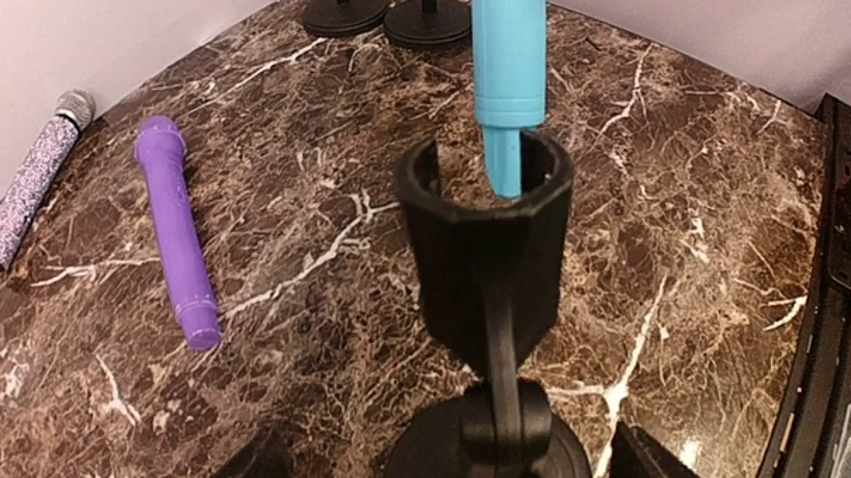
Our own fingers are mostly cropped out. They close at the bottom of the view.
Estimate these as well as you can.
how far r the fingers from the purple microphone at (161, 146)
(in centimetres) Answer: 37.8 centimetres away.
